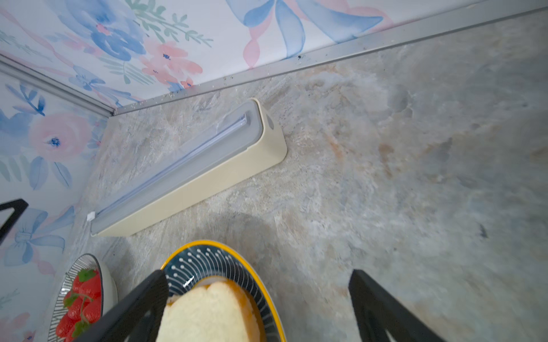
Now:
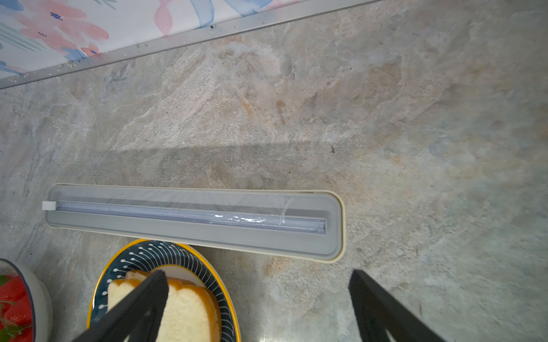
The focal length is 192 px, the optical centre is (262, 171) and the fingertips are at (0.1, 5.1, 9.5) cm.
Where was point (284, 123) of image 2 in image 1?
[391, 176]
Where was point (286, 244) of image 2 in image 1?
out of view
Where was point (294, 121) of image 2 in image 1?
[408, 175]
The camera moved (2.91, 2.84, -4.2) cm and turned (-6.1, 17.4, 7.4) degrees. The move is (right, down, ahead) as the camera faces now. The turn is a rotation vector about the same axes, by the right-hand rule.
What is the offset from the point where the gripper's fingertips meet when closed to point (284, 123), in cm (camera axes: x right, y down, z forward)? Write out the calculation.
In image 1: (391, 176)
Lens distortion: small
Corrected for the turn = (391, 176) rotated by (6.1, -17.4, -7.4) degrees = (318, 145)
Parallax in x = 318 - 284 = 34 px
Pixels from centre = 318 - 262 = 56 px
Depth = (focal length * move right - pixels from centre * move ahead) / parallax = (192 * 2.91 - 56 * (-4.2)) / 34 = (558.72 - (-235.2)) / 34 = 793.92 / 34 = 23.4 cm
Right of the camera: about 2.8 cm
Down from the camera: about -5.4 cm
From the fingertips = (right, down, depth) - fingertips = (2.8, -5.4, 23.4) - (0.1, 5.1, 9.5) = (2.7, -10.5, 13.9) cm
Between the fingers? no
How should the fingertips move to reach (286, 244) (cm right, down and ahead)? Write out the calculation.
In image 1: out of view, so can't triangulate
Depth by eye: about 16.3 cm
Right of the camera: about 2.0 cm
Down from the camera: about 5.8 cm
From the fingertips = (right, down, depth) - fingertips = (2.0, 5.8, 16.3) - (0.1, 5.1, 9.5) = (1.9, 0.7, 6.8) cm
Between the fingers? no
